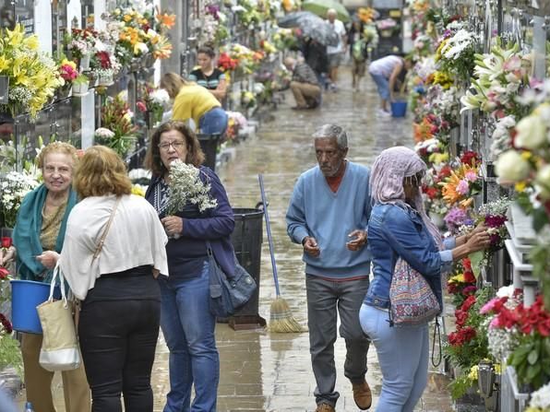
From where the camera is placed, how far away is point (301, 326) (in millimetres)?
20799

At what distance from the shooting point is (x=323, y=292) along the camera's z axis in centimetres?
1504

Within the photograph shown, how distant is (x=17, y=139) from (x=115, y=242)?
6404 millimetres

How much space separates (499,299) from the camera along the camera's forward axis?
10.5 meters

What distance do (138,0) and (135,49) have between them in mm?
2055

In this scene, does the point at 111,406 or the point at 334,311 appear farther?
the point at 334,311

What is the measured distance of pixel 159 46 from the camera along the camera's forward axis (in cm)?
2918

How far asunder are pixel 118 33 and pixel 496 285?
38.6 ft

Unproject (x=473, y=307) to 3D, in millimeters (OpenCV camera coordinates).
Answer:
(1126, 575, 15211)

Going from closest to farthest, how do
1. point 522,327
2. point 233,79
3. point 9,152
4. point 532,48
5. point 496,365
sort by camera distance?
point 522,327 < point 532,48 < point 496,365 < point 9,152 < point 233,79

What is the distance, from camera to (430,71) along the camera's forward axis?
26.1 meters

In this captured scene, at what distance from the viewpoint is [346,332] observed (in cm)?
1503

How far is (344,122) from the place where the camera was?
52479 millimetres

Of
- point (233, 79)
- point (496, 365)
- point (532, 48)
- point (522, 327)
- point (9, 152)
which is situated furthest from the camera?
point (233, 79)

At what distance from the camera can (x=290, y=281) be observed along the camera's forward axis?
81.8 ft

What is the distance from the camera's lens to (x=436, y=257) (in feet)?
41.8

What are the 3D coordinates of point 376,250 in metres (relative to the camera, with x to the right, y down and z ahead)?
(0.49, 0.21, 12.90)

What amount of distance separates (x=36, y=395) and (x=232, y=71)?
2853 centimetres

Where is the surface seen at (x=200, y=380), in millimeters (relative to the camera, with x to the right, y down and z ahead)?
(-398, 935, 14388)

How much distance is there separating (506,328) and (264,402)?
736 centimetres

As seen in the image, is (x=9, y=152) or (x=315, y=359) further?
(x=9, y=152)

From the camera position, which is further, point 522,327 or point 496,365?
point 496,365

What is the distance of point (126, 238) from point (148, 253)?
0.15 metres
